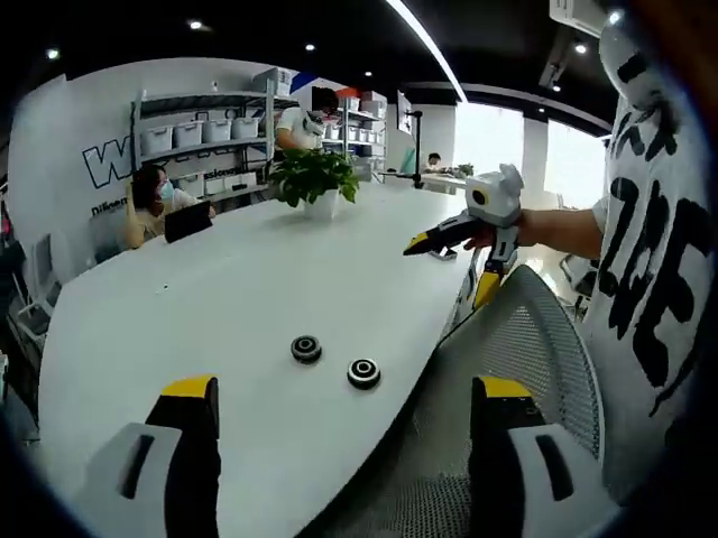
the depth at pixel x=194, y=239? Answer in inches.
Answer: ~30.6 in
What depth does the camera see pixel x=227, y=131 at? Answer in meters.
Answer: ~1.483 m
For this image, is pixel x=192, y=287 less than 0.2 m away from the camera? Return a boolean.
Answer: false
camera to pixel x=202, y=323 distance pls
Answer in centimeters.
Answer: ~37.4 cm
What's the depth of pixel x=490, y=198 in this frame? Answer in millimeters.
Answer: ~273 mm
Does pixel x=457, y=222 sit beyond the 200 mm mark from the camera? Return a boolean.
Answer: true
